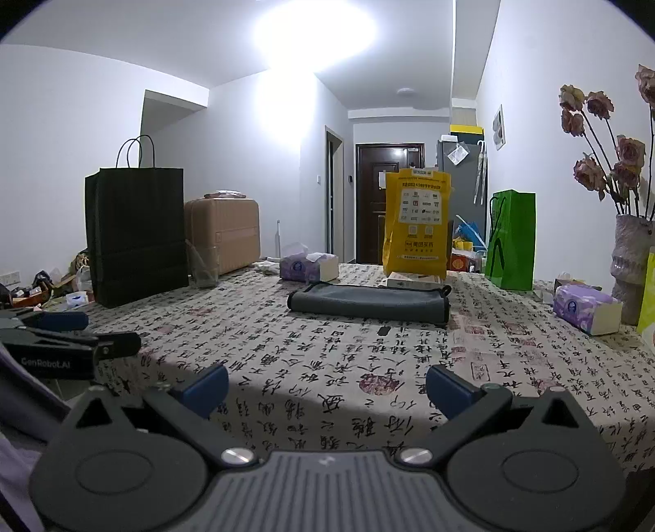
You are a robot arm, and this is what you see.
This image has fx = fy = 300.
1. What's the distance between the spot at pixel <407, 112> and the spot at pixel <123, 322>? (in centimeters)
506.9 centimeters
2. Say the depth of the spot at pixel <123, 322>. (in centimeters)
49.8 centimeters
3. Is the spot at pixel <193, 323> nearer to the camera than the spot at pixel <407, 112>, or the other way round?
the spot at pixel <193, 323>
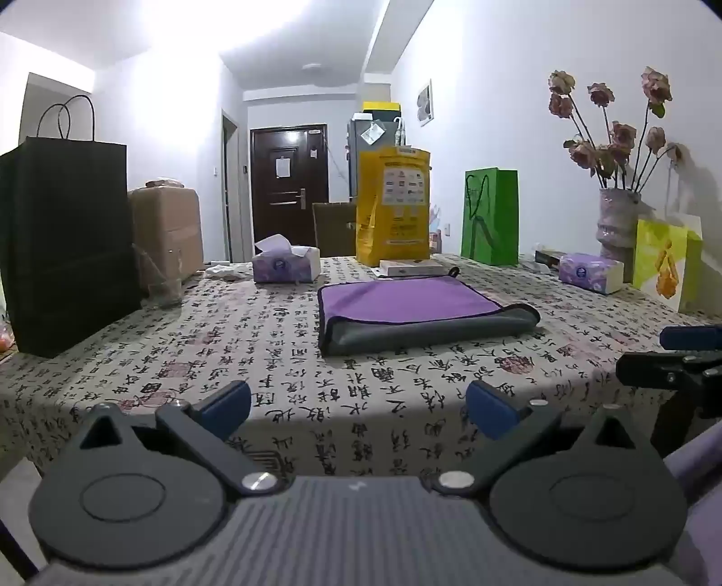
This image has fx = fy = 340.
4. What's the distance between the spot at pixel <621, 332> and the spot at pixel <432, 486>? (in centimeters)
50.4 centimeters
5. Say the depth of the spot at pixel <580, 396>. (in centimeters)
29.1 centimeters
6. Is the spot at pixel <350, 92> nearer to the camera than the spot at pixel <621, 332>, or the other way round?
the spot at pixel <621, 332>
